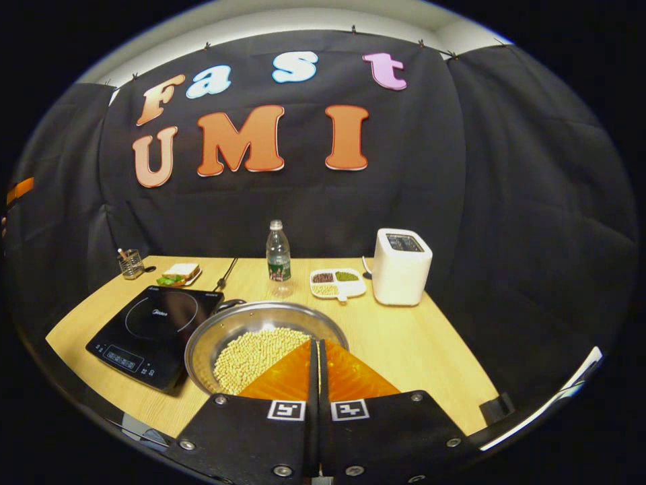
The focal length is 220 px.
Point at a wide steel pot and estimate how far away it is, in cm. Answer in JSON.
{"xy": [262, 315], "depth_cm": 39.4}
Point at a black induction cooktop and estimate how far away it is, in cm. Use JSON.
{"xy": [154, 344], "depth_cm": 28.1}
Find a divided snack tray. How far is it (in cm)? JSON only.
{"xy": [328, 287], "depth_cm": 58.2}
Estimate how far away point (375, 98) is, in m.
0.628
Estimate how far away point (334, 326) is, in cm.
34.9
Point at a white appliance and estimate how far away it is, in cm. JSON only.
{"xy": [402, 251], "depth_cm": 46.8}
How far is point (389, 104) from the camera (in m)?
0.638
